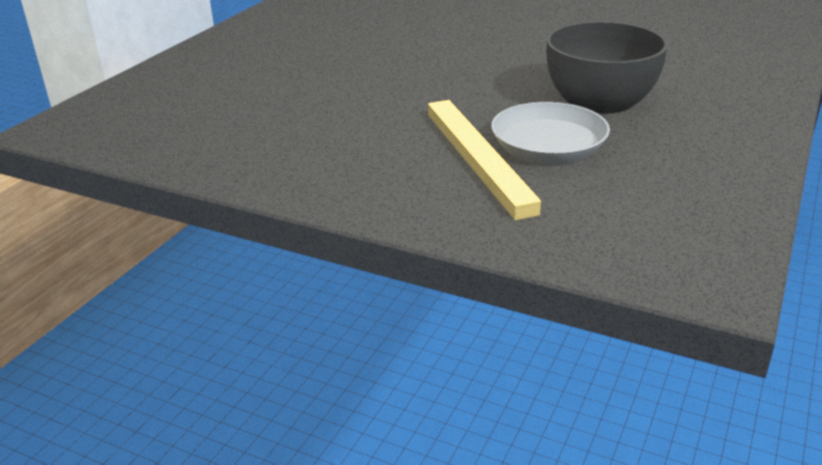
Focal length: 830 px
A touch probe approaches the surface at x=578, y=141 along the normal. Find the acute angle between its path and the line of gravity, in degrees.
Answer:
0
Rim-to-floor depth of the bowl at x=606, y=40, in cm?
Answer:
5.4
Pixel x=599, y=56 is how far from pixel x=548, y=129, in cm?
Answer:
13.1
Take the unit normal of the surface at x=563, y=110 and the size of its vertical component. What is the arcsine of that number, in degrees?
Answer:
28
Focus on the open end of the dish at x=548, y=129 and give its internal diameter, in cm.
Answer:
9.2
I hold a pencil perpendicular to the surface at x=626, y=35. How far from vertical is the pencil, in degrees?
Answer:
87
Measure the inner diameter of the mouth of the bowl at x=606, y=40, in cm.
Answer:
9.9
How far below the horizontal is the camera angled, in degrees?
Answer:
33
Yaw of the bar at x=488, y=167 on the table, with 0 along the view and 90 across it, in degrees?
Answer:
17
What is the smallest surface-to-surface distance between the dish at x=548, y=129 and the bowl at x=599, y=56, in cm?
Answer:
1.2
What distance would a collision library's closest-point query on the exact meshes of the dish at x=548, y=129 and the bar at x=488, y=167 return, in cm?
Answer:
0.9
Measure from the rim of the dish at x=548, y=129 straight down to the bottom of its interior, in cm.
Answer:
1.2
